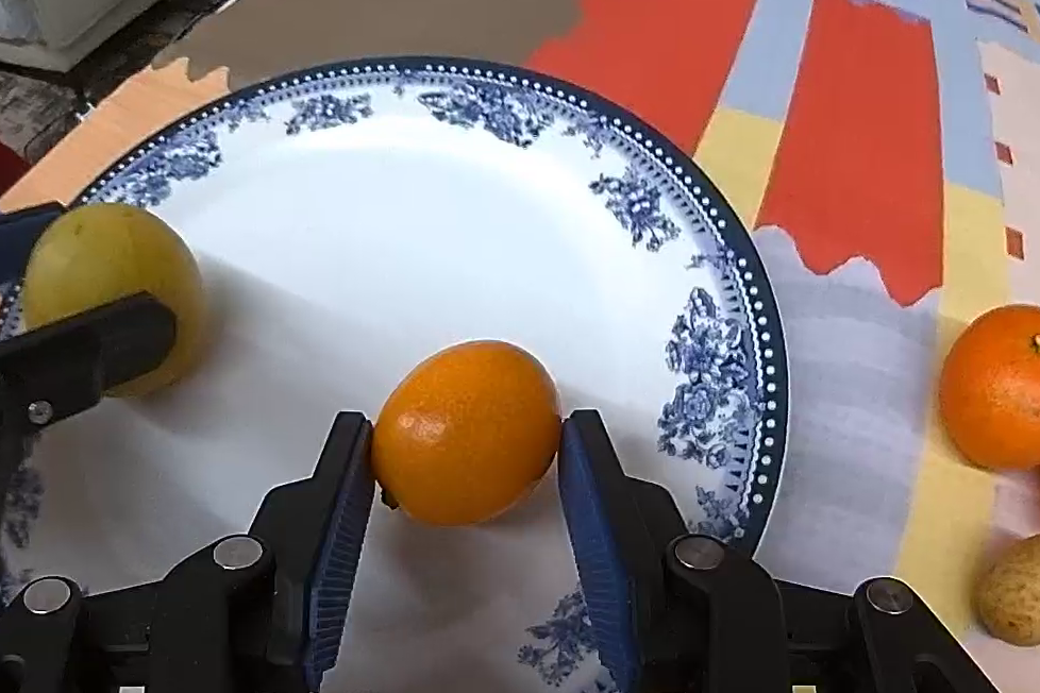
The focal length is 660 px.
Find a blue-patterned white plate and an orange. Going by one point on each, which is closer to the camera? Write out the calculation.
Blue-patterned white plate: at (376, 215), depth ~ 18.9 cm
Orange: at (465, 435), depth ~ 10.7 cm
Compare the depths: 10.7 < 18.9
Closer to the camera: orange
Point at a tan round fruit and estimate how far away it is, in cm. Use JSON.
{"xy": [98, 253], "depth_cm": 12.9}
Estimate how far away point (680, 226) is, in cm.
16.4
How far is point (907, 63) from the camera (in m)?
0.221
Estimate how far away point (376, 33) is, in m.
0.263
